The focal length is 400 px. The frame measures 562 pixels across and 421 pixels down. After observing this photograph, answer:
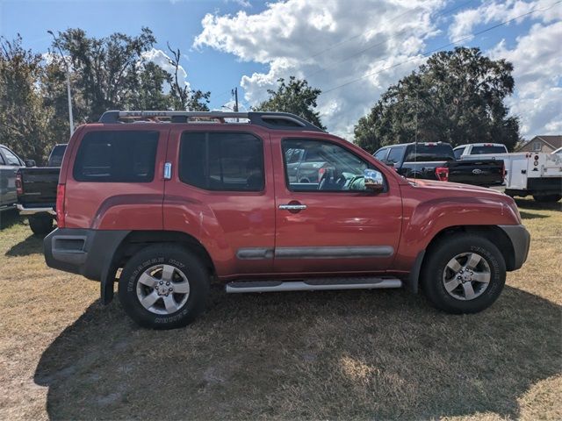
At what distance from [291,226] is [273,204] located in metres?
0.27

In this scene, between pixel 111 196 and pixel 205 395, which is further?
pixel 111 196

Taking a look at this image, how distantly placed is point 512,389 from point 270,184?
2.45 metres

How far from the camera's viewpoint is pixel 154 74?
131 feet

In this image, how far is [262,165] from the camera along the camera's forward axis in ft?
12.2

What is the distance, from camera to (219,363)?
3193 millimetres

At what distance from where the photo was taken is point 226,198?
11.9ft

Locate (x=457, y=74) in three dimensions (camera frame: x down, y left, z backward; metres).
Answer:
(-14.75, -19.01, -42.94)

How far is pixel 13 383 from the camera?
117 inches

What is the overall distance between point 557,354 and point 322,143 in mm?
2684

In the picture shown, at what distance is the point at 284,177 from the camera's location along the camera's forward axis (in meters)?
3.70

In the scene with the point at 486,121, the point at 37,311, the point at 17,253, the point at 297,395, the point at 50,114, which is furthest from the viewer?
the point at 486,121

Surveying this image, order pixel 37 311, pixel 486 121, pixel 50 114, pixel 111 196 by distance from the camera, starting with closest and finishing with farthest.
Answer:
pixel 111 196
pixel 37 311
pixel 50 114
pixel 486 121

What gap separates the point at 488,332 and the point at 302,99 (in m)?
40.5

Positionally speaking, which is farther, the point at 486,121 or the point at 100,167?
the point at 486,121

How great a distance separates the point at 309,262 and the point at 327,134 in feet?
4.10

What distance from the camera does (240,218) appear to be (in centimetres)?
362

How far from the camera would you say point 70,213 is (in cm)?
359

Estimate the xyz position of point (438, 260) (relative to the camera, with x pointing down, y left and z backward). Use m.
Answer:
(0.48, -1.53, -3.87)

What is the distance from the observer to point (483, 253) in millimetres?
3895

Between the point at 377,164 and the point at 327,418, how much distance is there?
2305 millimetres

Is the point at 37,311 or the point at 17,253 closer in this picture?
the point at 37,311

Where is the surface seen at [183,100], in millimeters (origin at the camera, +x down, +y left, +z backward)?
(-10672, 9482, -38500)
